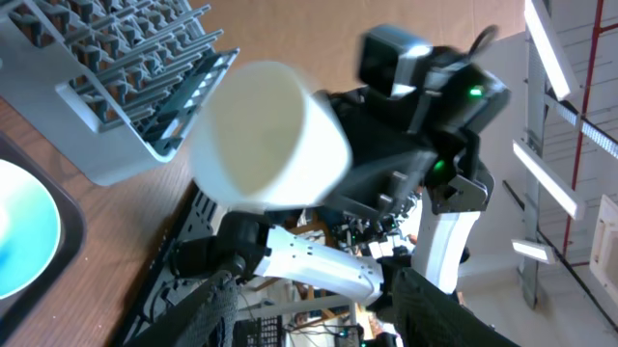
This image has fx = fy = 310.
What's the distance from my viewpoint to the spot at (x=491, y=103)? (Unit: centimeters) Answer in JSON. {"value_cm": 27.6}
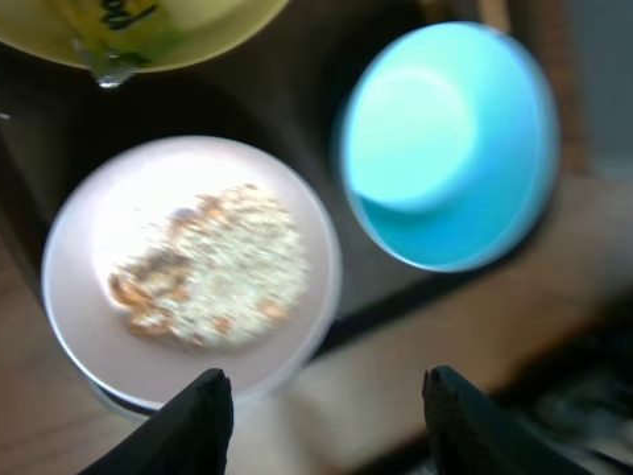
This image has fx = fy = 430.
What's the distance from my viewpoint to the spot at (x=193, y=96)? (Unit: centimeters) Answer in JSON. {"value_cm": 20.8}
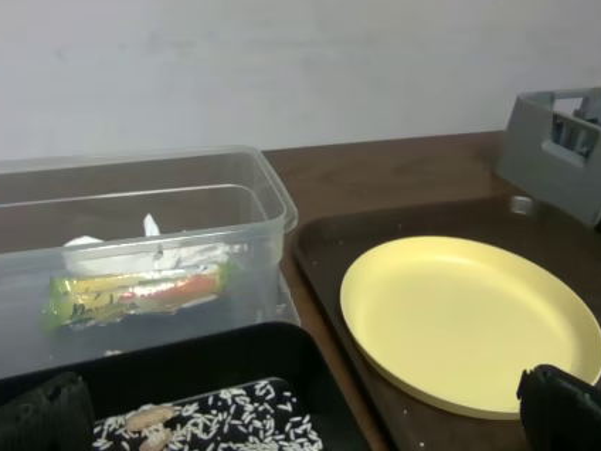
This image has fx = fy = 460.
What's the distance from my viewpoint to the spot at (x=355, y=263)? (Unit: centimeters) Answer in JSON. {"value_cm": 37.7}
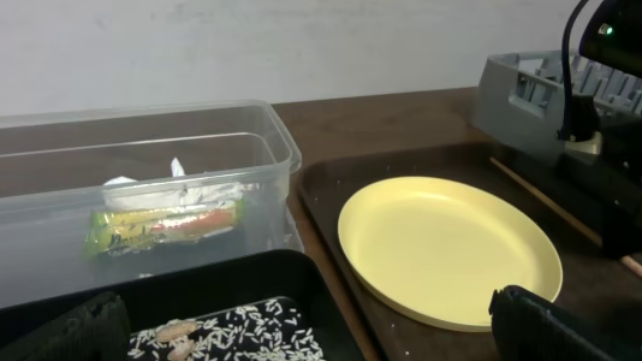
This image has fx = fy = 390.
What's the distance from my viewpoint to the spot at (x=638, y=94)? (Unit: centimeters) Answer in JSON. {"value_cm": 60.5}
